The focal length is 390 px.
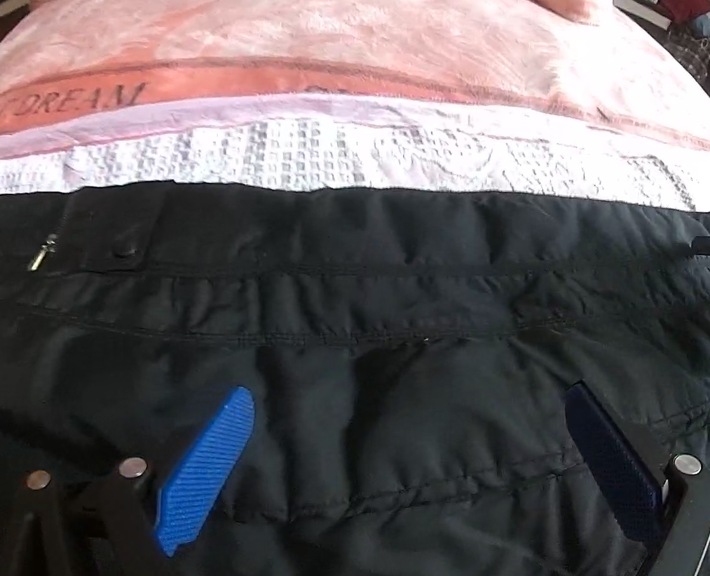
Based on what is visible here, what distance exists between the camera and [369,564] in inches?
6.87

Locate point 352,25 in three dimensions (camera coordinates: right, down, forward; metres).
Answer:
(-0.016, -0.366, 0.458)

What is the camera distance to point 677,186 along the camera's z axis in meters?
0.37

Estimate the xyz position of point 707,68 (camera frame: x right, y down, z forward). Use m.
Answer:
(2.071, -1.329, 1.322)

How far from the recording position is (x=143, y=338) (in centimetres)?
20.0

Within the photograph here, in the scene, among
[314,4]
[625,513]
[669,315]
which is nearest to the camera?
[625,513]

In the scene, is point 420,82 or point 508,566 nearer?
point 508,566

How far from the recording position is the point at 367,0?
50.9 cm

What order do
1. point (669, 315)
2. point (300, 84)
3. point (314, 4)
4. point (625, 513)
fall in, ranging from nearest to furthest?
1. point (625, 513)
2. point (669, 315)
3. point (300, 84)
4. point (314, 4)

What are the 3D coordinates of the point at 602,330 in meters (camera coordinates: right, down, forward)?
(0.183, 0.034, 0.249)

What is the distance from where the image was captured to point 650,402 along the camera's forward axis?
22.5cm

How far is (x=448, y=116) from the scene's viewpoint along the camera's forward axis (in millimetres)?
365

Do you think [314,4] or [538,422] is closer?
[538,422]

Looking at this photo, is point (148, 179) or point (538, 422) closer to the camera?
point (538, 422)

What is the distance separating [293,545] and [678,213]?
480 millimetres

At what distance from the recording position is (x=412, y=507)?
7.84 inches

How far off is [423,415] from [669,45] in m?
2.28

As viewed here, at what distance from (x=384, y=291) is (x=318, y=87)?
24.9cm

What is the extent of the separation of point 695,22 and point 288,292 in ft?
7.48

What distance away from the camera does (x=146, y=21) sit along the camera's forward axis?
0.45m

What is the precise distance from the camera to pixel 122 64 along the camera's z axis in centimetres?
38.7

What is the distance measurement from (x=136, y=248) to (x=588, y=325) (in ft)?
1.10

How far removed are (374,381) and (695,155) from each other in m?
0.62
